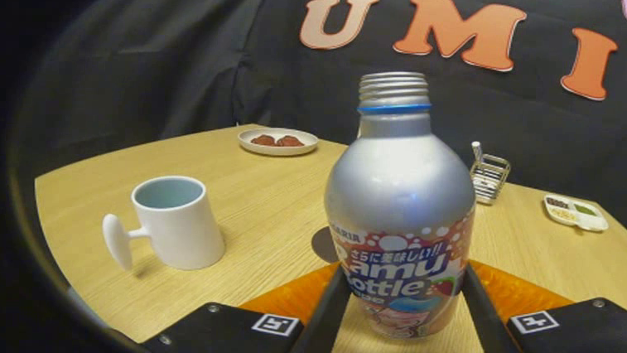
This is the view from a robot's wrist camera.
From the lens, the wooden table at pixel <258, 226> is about 13.6 inches away.
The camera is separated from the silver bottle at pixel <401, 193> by 3.5 inches.
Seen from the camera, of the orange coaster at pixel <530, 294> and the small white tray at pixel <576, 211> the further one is the small white tray.
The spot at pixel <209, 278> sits 9.6 inches from the camera.
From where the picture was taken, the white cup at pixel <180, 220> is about 8.6 inches away.
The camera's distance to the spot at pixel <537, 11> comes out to 17.4 inches.
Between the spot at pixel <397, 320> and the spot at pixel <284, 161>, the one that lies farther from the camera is the spot at pixel <284, 161>.
